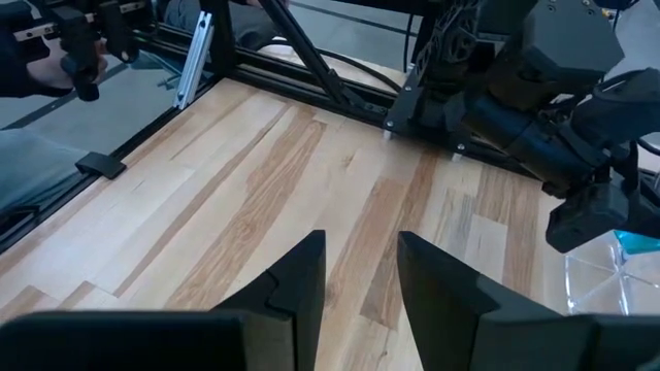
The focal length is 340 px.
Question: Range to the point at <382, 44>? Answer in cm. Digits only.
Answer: 250.2

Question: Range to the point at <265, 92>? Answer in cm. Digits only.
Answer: 57.1

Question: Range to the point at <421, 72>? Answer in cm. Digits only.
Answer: 44.2

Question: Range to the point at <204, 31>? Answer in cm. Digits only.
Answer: 51.6

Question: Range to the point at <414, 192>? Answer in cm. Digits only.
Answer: 44.8

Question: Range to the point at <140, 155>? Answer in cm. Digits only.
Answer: 45.3

